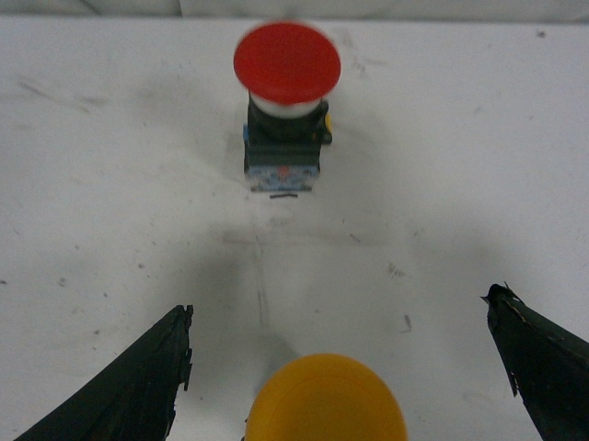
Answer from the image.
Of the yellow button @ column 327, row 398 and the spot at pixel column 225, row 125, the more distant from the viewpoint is the spot at pixel column 225, row 125.
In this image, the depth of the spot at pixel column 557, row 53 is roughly 25.4 centimeters.
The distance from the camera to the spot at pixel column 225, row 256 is 18.0 centimeters.
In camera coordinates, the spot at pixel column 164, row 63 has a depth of 22.7 centimeters.
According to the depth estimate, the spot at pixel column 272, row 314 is 17.1 centimeters from the camera.
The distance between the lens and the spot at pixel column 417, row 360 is 16.6 centimeters.
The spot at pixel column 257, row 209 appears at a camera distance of 19.2 centimeters.
